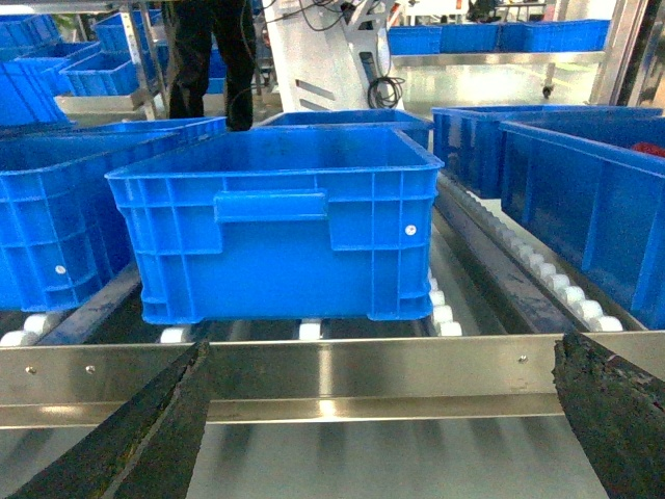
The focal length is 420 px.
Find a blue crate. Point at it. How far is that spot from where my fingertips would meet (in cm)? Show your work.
Where the fingertips would meet: pixel (377, 355), depth ≈ 10.1 cm
Blue crate: pixel (298, 222), depth ≈ 39.7 cm
Ahead = object depth - fingertip depth = 39.7 - 10.1 = 29.6 cm
Right of the fingertips ≈ -4.9 cm
Down from the fingertips ≈ -5.9 cm
Distance = sqrt(ahead^2 + right^2 + down^2) = sqrt(29.6^2 + (-4.9)^2 + (-5.9)^2) = 30.6 cm
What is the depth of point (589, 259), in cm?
53.0
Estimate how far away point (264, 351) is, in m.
0.382
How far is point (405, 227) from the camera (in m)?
0.400
